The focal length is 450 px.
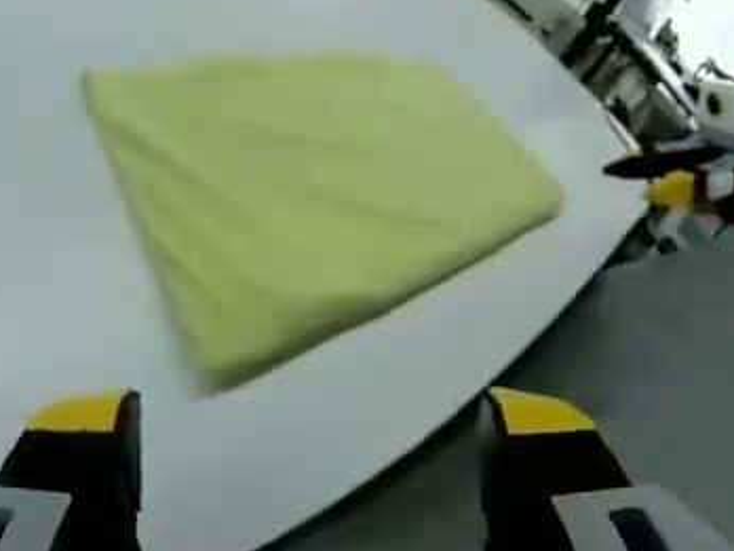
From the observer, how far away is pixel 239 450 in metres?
0.18

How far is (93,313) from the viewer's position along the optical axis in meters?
0.17

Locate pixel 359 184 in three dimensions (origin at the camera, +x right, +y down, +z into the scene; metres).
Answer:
(-0.004, -0.058, 0.284)

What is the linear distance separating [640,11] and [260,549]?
1.21m

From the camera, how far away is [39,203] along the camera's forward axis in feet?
0.59

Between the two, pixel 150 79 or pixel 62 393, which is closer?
pixel 62 393

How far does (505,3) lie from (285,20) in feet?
16.30

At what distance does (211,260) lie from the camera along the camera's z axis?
20.5 centimetres

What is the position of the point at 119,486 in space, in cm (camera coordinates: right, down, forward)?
(-4.8, 4.6, 7.4)

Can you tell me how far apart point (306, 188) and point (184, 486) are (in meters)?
0.18

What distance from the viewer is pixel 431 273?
273 millimetres

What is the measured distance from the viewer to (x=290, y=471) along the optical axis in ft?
0.59

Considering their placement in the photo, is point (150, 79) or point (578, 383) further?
point (578, 383)

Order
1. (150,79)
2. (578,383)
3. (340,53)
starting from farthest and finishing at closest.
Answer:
(340,53), (578,383), (150,79)

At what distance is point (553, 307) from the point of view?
12.89 inches

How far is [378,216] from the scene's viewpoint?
0.28m

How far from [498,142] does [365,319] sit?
255mm
